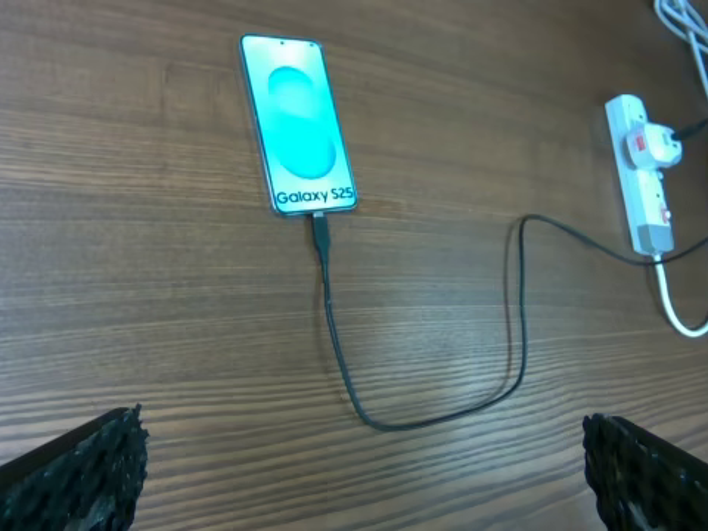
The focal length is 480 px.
Operator: Would pushing the phone near (310, 182) away from the white adapter near (642, 177) send it rightward in this image?
Robot: no
Operator: Rotate the picture 270 degrees clockwise. Does the phone near (310, 182) end up above or below the white adapter near (642, 177)?
Robot: below
